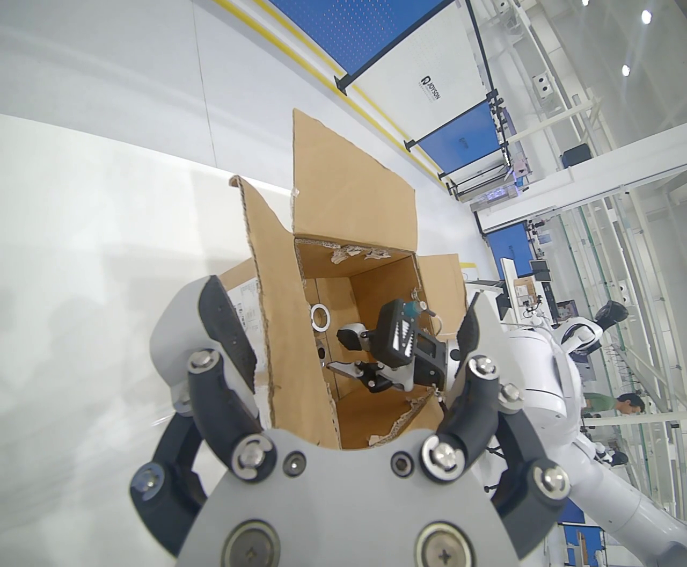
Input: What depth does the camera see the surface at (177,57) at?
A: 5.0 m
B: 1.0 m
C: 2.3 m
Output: B
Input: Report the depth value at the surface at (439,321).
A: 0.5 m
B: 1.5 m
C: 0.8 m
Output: A
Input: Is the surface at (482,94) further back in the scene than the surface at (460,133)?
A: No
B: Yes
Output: A
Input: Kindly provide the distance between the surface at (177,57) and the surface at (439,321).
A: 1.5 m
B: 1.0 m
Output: A
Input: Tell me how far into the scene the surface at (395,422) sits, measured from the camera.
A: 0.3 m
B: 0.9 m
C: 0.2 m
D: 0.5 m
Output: A
